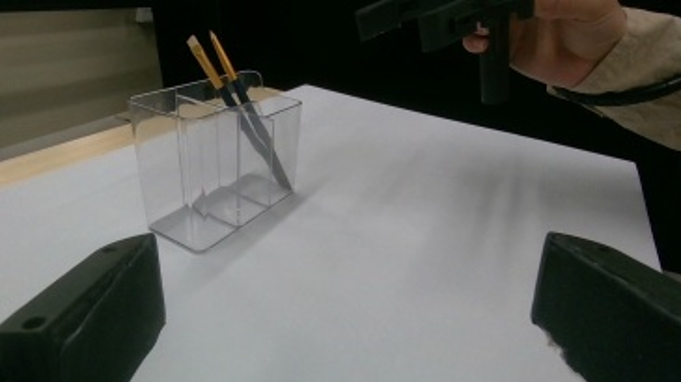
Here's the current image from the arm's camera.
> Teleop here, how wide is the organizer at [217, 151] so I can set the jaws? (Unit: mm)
131
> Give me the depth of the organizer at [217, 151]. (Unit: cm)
26.6
